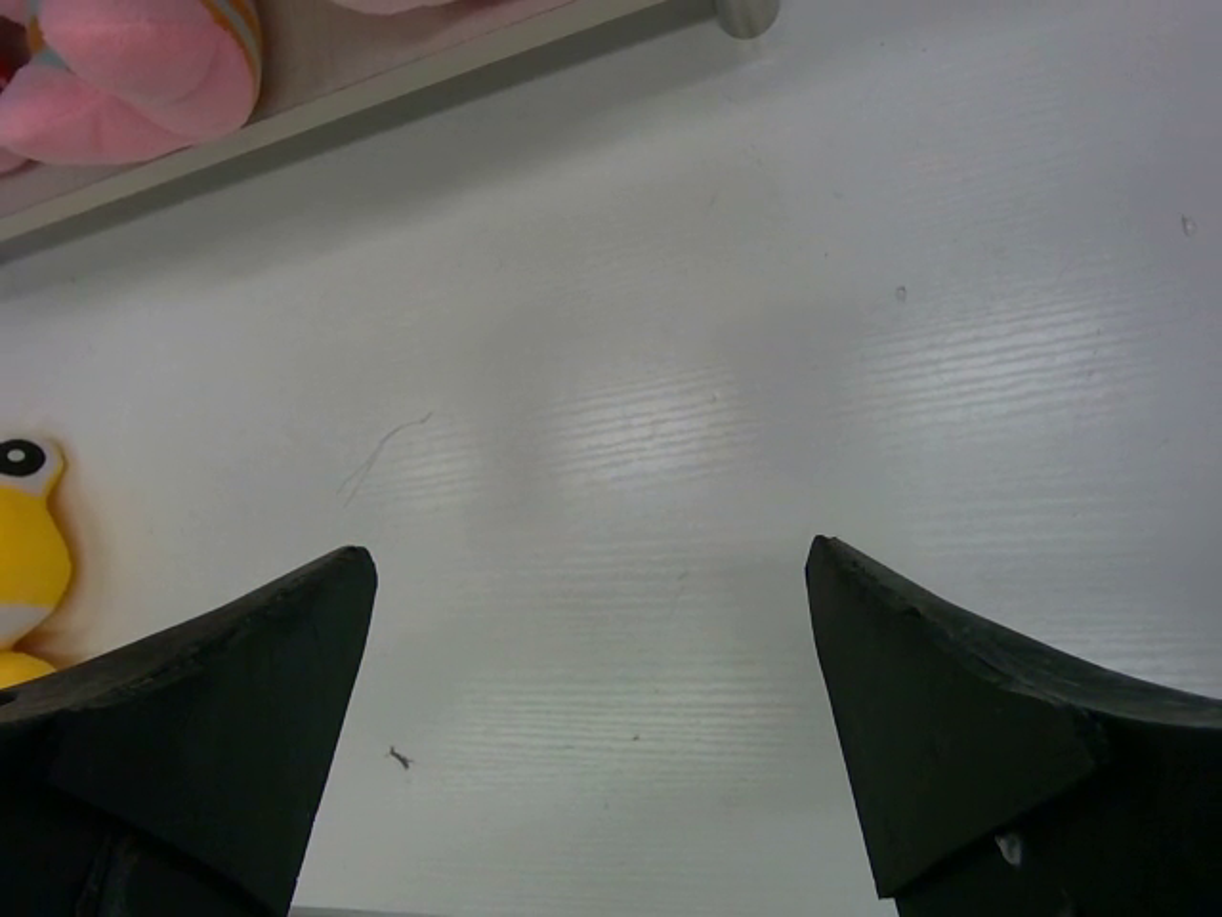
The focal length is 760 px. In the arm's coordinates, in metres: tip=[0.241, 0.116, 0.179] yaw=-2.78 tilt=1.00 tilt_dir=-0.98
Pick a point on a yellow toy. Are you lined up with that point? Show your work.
Yellow toy: at (35, 564)
Going straight down, the gripper lands at: (739, 544)
Gap right in the picture ~ -0.355 m
Gap up in the picture ~ -0.007 m
Picture right, in the arm's axes = (cos(yaw), sin(yaw)) = (cos(-2.78), sin(-2.78)) = (-0.935, -0.354)
Picture up, in the arm's axes = (-sin(yaw), cos(yaw)) = (0.354, -0.935)
Move = gap right * picture right + gap up * picture up = -0.355 * (-0.935, -0.354) + (-0.007) * (0.354, -0.935) = (0.329, 0.132) m
New position = tip + move = (0.241, 0.116) + (0.329, 0.132) = (0.570, 0.248) m
Length of the move = sqrt(0.329**2 + 0.132**2) = 0.354 m
Lined up (within 0.02 m)? 0.354 >= 0.02, so no
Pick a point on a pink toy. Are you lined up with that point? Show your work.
Pink toy: at (128, 81)
Going straight down, the gripper lands at: (739, 544)
Gap right in the picture ~ -0.157 m
Gap up in the picture ~ 0.146 m
Picture right, in the arm's axes = (cos(yaw), sin(yaw)) = (cos(-2.78), sin(-2.78)) = (-0.935, -0.354)
Picture up, in the arm's axes = (-sin(yaw), cos(yaw)) = (0.354, -0.935)
Move = gap right * picture right + gap up * picture up = -0.157 * (-0.935, -0.354) + 0.146 * (0.354, -0.935) = (0.198, -0.081) m
New position = tip + move = (0.241, 0.116) + (0.198, -0.081) = (0.439, 0.035) m
Length of the move = sqrt(0.198**2 + (-0.081)**2) = 0.214 m
Lined up (within 0.02 m)? 0.214 >= 0.02, so no
